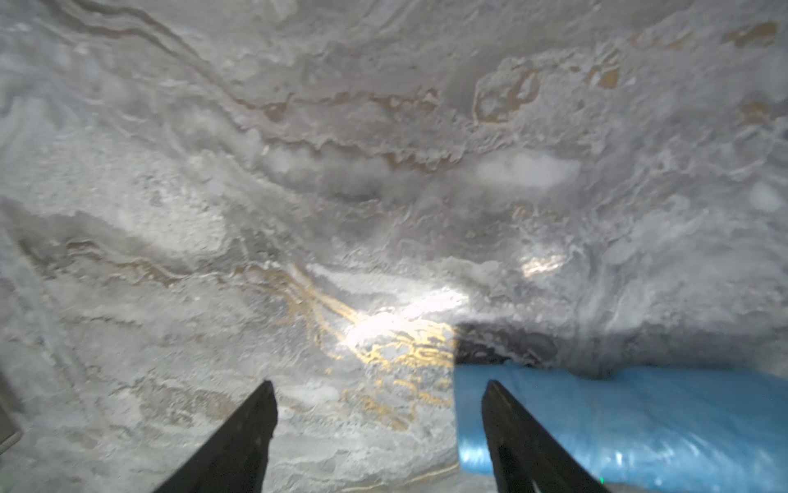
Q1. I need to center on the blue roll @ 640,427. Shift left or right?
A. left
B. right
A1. B.

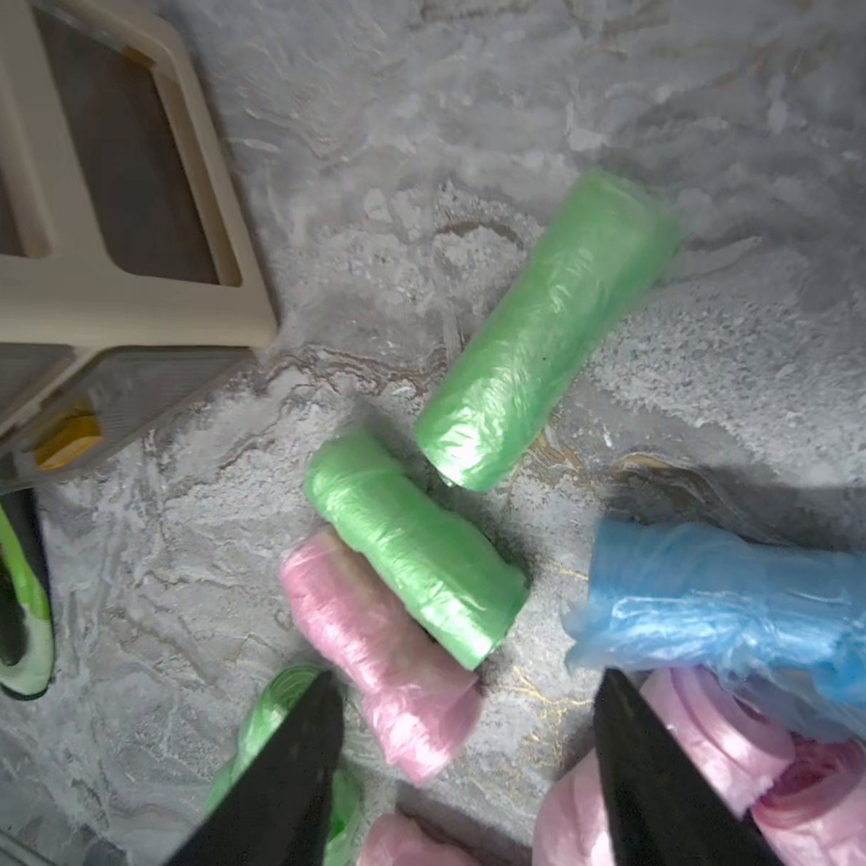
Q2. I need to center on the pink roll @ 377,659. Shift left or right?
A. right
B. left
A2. B.

